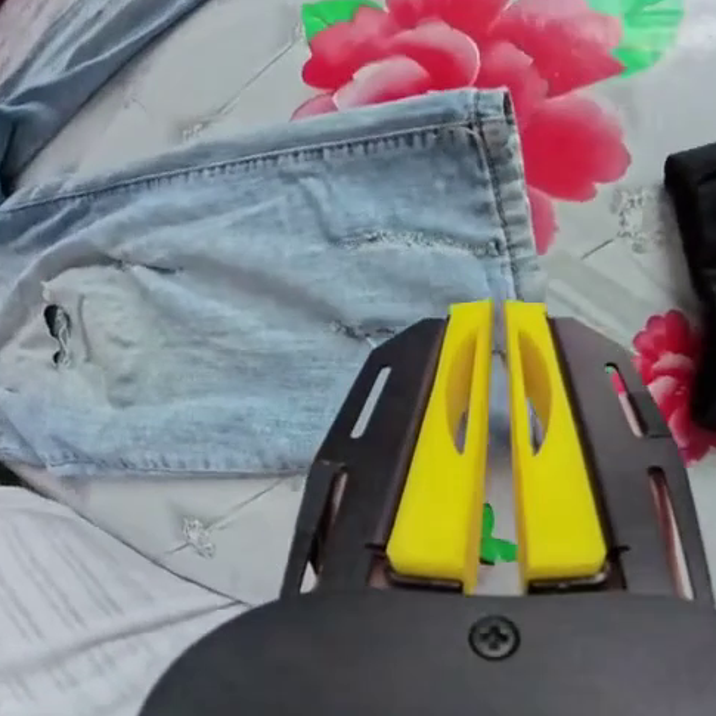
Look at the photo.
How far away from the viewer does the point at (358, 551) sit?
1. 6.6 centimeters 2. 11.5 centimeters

1.

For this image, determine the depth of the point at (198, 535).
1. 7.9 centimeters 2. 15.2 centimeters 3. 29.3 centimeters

3.

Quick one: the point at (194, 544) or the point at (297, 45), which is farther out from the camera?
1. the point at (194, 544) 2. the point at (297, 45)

1.

